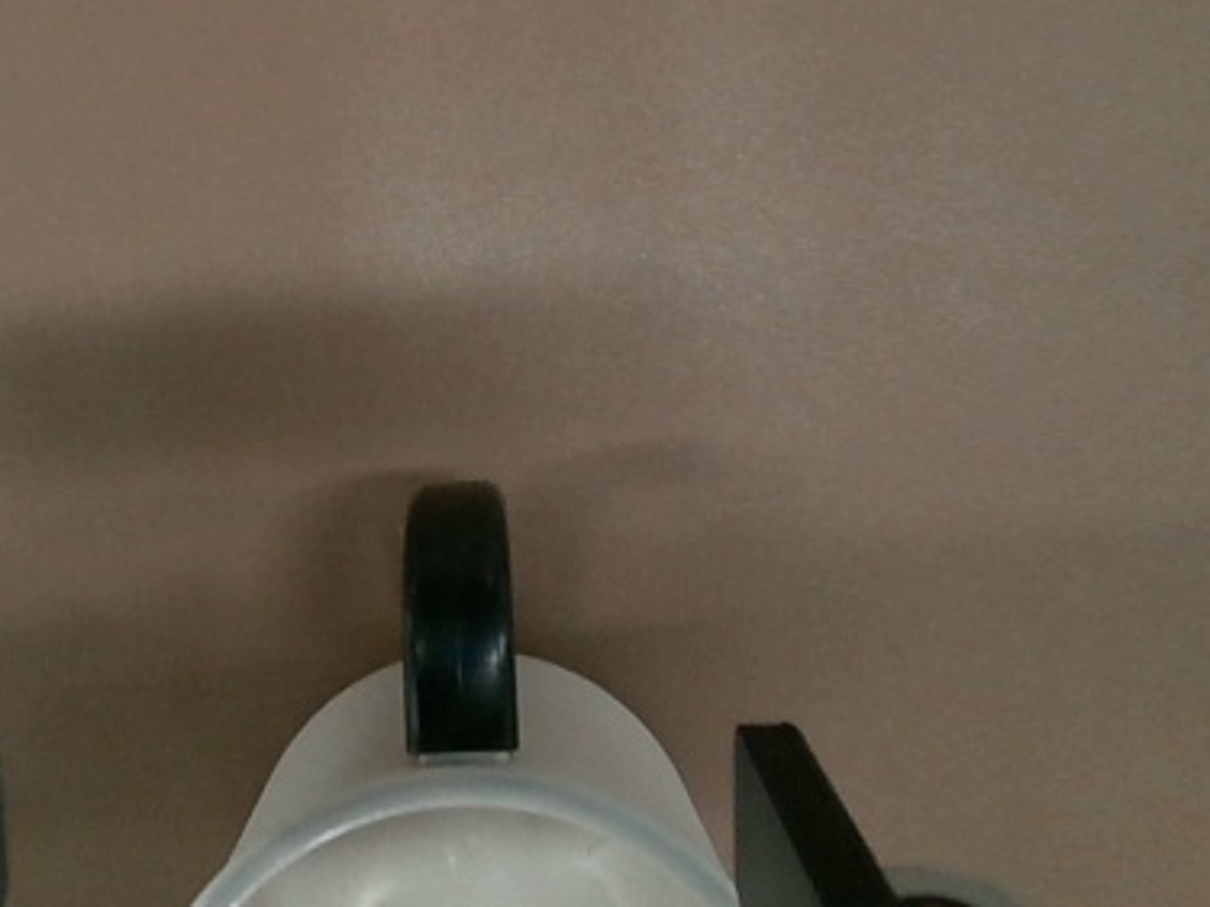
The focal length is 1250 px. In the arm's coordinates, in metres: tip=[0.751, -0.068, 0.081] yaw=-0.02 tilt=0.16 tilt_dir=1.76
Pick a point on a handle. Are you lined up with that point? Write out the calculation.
Handle: at (456, 627)
Where the gripper would land: (381, 706)
Offset right in the picture ≈ 0.011 m
Offset up in the picture ≈ 0.011 m
Picture right, in the arm's axes = (cos(yaw), sin(yaw)) = (cos(-0.02), sin(-0.02)) = (1.000, -0.020)
Picture up, in the arm's axes = (-sin(yaw), cos(yaw)) = (0.020, 1.000)
Move = offset right × picture right + offset up × picture up = 0.011 × (1.000, -0.020) + 0.011 × (0.020, 1.000) = (0.011, 0.011) m
New position = tip + move = (0.751, -0.068) + (0.011, 0.011) = (0.762, -0.057) m
Length of the move = √(0.011² + 0.011²) = 0.016 m
Lined up (within 0.02 m)? 0.016 < 0.02, so yes
